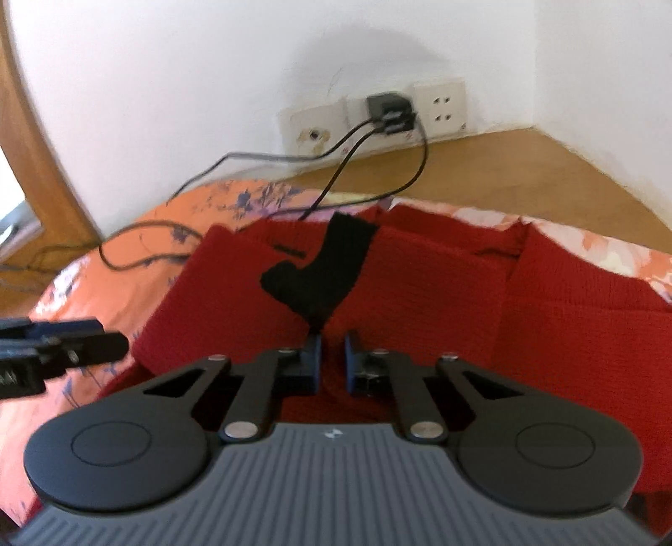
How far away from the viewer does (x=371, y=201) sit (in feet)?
1.027

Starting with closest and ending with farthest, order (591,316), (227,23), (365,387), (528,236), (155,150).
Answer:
(365,387)
(591,316)
(528,236)
(227,23)
(155,150)

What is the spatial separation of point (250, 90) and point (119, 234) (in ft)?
0.886

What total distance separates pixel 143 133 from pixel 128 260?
0.168 metres

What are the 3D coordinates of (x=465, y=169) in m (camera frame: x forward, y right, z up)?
(0.359, 0.164, 0.120)

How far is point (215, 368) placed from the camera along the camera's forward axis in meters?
0.081

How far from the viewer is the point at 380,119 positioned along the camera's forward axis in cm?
32.2

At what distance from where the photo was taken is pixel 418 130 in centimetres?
40.6

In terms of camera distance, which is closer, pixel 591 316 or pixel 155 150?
pixel 591 316

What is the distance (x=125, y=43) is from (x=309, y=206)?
31.9cm

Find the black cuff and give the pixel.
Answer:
(332, 264)

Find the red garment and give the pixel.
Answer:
(419, 294)

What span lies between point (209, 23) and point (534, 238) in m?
0.408

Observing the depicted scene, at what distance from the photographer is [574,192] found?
0.293 m

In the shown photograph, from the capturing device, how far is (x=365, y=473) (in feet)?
0.147

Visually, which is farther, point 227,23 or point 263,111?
point 263,111

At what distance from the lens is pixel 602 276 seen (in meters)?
0.186

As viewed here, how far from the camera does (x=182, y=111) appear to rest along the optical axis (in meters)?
0.332

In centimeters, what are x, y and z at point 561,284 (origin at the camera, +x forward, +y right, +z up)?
(18.9, 16.8, -1.5)
